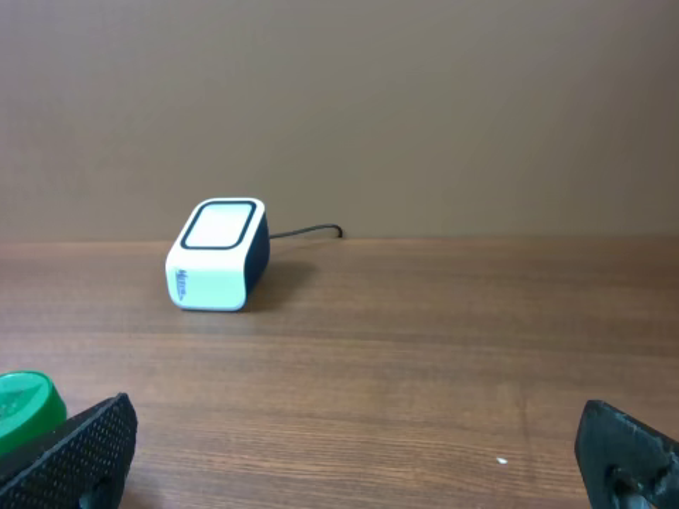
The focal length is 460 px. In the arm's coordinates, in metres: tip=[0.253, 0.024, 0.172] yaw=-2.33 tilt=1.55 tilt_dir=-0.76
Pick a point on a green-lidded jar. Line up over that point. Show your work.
Green-lidded jar: at (3, 410)
Spot straight below the gripper: below the picture
Offset right in the picture ≈ -0.203 m
Offset up in the picture ≈ 0.117 m
Picture right, in the arm's axes = (cos(yaw), sin(yaw)) = (cos(-2.33), sin(-2.33)) = (-0.688, -0.725)
Picture up, in the arm's axes = (-sin(yaw), cos(yaw)) = (0.725, -0.688)
Move = offset right × picture right + offset up × picture up = -0.203 × (-0.688, -0.725) + 0.117 × (0.725, -0.688) = (0.224, 0.067) m
Target = tip + move = (0.253, 0.024) + (0.224, 0.067) = (0.477, 0.091) m
Length of the move = √(0.224² + 0.067²) = 0.234 m
Already lined up (within 0.02 m)? 0.234 ≥ 0.02, so no
